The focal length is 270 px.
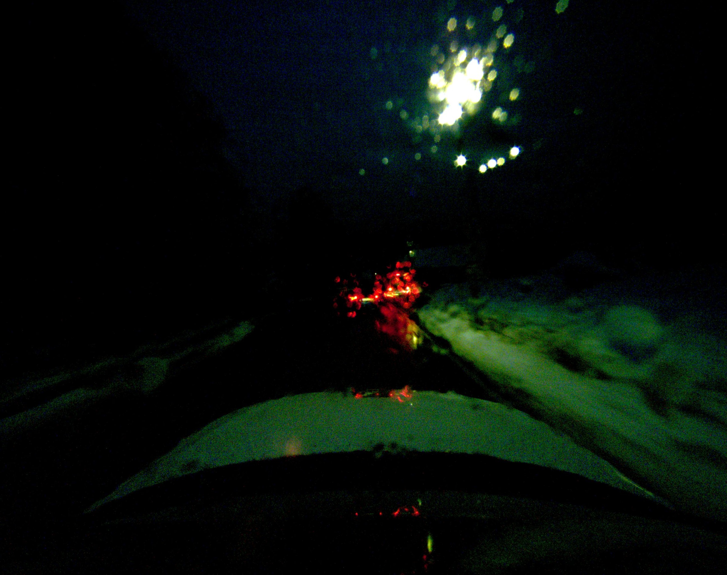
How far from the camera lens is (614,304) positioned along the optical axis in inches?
361

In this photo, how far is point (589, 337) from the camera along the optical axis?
5193mm

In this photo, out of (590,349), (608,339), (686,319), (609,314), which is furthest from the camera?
(609,314)

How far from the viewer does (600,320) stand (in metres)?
7.08

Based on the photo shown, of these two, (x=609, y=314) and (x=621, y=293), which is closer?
(x=609, y=314)

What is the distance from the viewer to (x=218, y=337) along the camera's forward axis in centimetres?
986

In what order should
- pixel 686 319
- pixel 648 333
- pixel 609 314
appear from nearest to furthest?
pixel 648 333 → pixel 686 319 → pixel 609 314

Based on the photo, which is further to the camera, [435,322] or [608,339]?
[435,322]

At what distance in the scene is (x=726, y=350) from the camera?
4368mm

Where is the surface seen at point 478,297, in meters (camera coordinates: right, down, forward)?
(6.42, 0.66, 15.83)

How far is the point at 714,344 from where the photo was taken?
457cm

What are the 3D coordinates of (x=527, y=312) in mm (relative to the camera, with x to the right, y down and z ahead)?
(5517, 916, 9452)

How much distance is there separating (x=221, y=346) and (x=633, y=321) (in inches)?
444

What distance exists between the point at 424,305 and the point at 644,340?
12554 millimetres

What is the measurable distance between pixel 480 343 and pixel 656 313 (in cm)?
544

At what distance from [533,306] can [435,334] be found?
521cm

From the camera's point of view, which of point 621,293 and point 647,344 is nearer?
point 647,344

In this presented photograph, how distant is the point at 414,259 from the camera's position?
71812 millimetres

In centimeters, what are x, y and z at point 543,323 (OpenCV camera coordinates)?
(472, 99, 735)

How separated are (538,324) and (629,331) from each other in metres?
1.66

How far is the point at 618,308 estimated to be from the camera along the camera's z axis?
8.37m

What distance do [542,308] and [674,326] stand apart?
401 cm

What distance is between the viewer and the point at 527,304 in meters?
11.1
